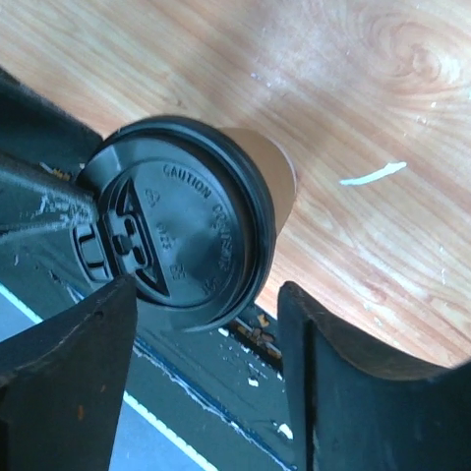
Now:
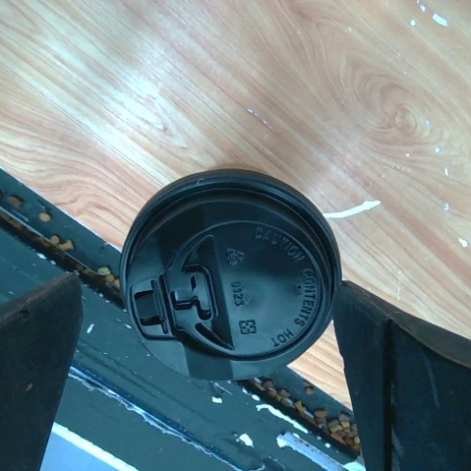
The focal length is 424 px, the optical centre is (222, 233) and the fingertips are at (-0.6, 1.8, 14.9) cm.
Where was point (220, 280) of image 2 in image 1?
[147, 222]
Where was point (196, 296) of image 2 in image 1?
[132, 240]
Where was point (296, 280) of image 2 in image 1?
[213, 221]
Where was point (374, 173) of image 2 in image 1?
[394, 130]
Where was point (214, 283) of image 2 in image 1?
[145, 227]
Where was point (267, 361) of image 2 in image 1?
[199, 309]
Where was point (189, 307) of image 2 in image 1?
[128, 252]
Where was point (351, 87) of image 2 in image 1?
[356, 33]
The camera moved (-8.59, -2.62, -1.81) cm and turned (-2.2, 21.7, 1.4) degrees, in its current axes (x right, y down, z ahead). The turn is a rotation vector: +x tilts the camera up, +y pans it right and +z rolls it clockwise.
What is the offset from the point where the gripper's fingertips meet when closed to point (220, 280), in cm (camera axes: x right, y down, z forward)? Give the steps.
Same point in image 1: (147, 222)
Lens distortion: small
Without the rotation = (147, 222) rotated by (2.2, -21.7, -1.4) degrees = (-41, 207)
Parallax in x = -41 - 220 = -261 px
Pixels from centre = -41 - 222 = -263 px
Depth = (focal length * move right - pixels from centre * move ahead) / parallax = (424 * (-8.59) - (-263) * (-1.81)) / (-261) = (-3642.16 - 476.03) / (-261) = -4118.19 / (-261) = 15.8 cm
Right of the camera = (x - centre x) * depth / focal length = (220 - 222) * 15.8 / 424 = -0.1 cm
Down from the camera = (y - centre y) * depth / focal length = (280 - 233) * 15.8 / 424 = 1.8 cm
Offset = (right, down, depth) - fingertips = (-0.1, 1.8, 15.8) - (-0.6, 1.8, 14.9) = (0.5, 0.0, 0.9) cm
If I closed now, would that point be between the fingertips? maybe
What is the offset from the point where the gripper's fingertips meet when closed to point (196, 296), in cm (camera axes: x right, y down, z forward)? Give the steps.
Same point in image 1: (132, 240)
Lens distortion: small
Without the rotation = (132, 240) rotated by (2.2, -21.7, -1.4) degrees = (-61, 228)
Parallax in x = -61 - 196 = -257 px
Pixels from centre = -61 - 222 = -283 px
Depth = (focal length * move right - pixels from centre * move ahead) / parallax = (424 * (-8.59) - (-283) * (-1.81)) / (-257) = (-3642.16 - 512.23) / (-257) = -4154.39 / (-257) = 16.2 cm
Right of the camera = (x - centre x) * depth / focal length = (196 - 222) * 16.2 / 424 = -1.0 cm
Down from the camera = (y - centre y) * depth / focal length = (296 - 233) * 16.2 / 424 = 2.4 cm
Offset = (right, down, depth) - fingertips = (-1.0, 2.4, 16.2) - (-0.6, 1.8, 14.9) = (-0.4, 0.6, 1.3) cm
If I closed now, would that point be between the fingertips? maybe
